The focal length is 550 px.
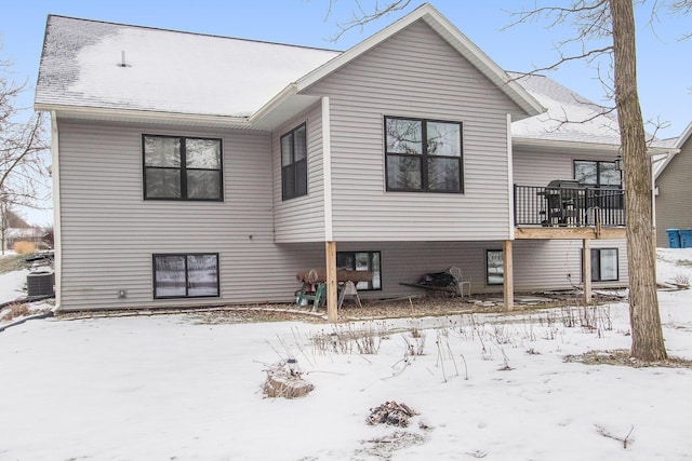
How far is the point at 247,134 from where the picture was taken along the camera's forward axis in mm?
13180

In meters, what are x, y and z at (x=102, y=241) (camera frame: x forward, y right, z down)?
(11.99, -5.34, 0.24)

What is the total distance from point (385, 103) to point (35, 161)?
2004 cm

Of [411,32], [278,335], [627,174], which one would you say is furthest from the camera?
[411,32]

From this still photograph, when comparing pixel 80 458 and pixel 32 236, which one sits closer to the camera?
pixel 80 458

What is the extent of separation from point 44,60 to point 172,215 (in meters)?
4.78

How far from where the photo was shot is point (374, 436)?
4.02 m

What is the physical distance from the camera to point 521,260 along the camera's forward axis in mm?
15805

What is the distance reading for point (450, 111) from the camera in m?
11.6

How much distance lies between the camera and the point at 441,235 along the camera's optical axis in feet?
37.9

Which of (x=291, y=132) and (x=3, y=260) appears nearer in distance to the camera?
(x=291, y=132)

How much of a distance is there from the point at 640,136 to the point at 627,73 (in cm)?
73

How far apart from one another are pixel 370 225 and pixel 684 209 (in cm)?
2163

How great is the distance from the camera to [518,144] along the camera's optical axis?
14.8 metres

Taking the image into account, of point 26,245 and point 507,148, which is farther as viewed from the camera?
point 26,245

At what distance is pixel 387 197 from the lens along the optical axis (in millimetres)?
11086

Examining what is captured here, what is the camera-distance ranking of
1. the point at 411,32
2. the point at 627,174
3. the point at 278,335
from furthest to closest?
1. the point at 411,32
2. the point at 278,335
3. the point at 627,174

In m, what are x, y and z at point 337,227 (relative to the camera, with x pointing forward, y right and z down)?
(10.55, -0.16, -0.06)

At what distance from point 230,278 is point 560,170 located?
32.2ft

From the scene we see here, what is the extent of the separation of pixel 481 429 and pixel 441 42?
9.45 m

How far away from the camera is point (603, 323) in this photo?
8469 mm

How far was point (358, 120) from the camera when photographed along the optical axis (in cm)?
1086

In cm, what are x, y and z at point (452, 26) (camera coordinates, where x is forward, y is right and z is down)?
(1127, 219, -421)
